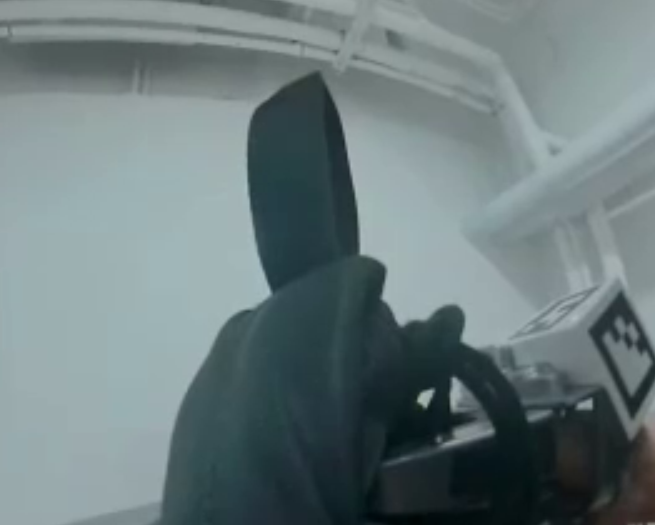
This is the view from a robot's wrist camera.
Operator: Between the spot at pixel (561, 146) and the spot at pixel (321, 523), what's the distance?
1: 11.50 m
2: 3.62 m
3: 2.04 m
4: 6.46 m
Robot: 3
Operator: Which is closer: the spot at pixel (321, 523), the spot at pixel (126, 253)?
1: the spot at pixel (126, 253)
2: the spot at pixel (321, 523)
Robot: 2
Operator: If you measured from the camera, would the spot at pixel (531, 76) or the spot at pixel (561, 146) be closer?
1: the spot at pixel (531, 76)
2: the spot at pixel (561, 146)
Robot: 2
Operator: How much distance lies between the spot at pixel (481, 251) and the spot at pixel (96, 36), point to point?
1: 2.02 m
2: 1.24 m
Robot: 1
